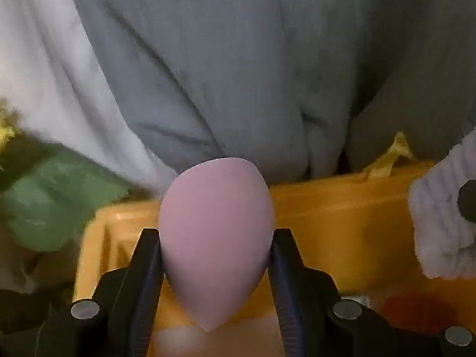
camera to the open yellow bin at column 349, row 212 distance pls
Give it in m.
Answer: 0.263 m.
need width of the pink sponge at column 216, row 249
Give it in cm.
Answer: 3.4 cm.
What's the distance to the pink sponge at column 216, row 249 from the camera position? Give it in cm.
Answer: 10.4 cm.
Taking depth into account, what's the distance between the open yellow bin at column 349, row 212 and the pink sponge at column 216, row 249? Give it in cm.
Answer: 18.9 cm.
